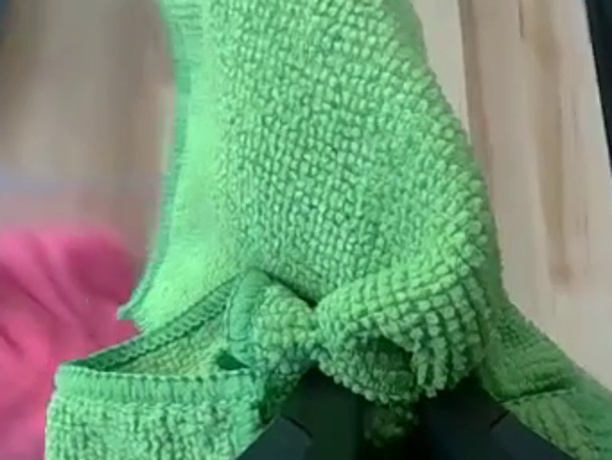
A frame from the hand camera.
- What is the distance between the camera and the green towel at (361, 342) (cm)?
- Maybe 7.8 cm.
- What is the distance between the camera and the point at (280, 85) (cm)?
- Maybe 9.8 cm.
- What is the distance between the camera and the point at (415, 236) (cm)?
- Maybe 8.3 cm.
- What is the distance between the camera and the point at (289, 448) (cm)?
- Maybe 6.5 cm.
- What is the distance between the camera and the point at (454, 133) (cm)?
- Maybe 8.7 cm.
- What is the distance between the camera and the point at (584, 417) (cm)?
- Maybe 8.7 cm.
